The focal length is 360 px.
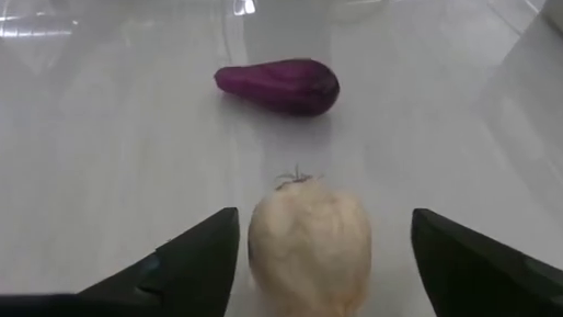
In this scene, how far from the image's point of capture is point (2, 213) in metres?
0.129

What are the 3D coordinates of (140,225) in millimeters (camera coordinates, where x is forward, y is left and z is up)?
(126, 50, -24)

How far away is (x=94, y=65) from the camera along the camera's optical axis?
0.598ft

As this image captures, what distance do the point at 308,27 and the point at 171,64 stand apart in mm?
81

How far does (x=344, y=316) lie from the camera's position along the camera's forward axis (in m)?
0.087

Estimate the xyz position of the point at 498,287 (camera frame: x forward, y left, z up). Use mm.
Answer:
(66, -42, -25)

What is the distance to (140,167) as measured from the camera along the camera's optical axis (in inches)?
5.60

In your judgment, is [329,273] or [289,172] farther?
[289,172]

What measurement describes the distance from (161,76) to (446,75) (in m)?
0.145

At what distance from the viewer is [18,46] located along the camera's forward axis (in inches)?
7.53

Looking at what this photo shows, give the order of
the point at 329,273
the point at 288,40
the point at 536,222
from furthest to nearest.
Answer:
the point at 288,40, the point at 536,222, the point at 329,273

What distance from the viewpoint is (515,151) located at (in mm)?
149

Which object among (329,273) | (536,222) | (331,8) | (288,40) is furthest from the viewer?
(331,8)

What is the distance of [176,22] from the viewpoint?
20.7 centimetres

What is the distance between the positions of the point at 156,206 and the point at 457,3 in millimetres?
222

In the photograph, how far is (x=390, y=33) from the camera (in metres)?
0.204

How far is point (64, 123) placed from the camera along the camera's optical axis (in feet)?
0.514

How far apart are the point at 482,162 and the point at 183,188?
0.122m

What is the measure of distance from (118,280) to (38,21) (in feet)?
0.680

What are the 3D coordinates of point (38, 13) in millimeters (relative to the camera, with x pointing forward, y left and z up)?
(211, 142, 85)

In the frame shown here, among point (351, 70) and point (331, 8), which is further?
point (331, 8)

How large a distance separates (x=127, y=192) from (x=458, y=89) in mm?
159
